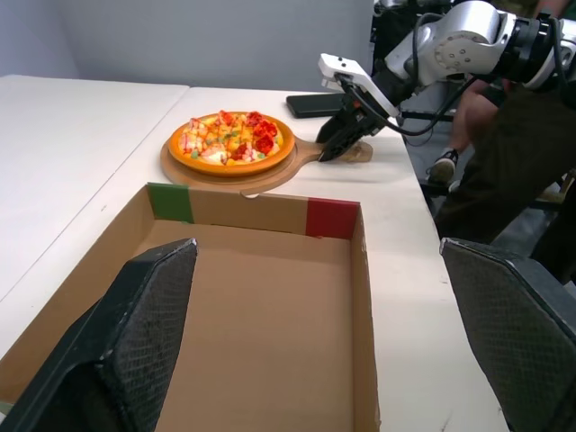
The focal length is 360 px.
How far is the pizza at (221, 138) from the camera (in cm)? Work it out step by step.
Actual span ~ 13.4 cm
Edge pixels: (180, 138), (282, 138)
Span in pixels = 282 - 180 = 102 px
Distance from the camera = focal length * actual span / span in pixels = 360 * 13.4 / 102 = 47.3 cm
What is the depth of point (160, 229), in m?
0.364
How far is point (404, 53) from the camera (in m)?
0.400
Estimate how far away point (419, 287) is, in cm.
31.6
